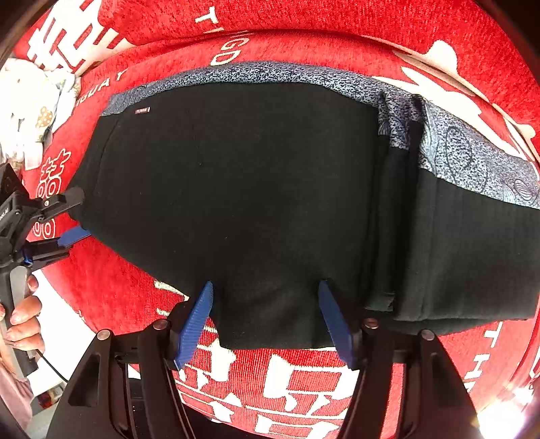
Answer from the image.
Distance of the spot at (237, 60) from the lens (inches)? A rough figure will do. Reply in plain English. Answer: From the viewpoint of this photo, the spot at (237, 60) is 7 inches away.
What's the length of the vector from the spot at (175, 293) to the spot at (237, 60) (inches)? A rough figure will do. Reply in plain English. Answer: As the crow flies, the spot at (175, 293) to the spot at (237, 60) is 9 inches.
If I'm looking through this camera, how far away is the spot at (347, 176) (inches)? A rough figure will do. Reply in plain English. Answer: The camera is separated from the spot at (347, 176) by 5 inches.
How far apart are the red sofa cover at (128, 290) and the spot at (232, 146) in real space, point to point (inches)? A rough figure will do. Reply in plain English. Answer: The vector from the red sofa cover at (128, 290) to the spot at (232, 146) has a length of 7 inches.
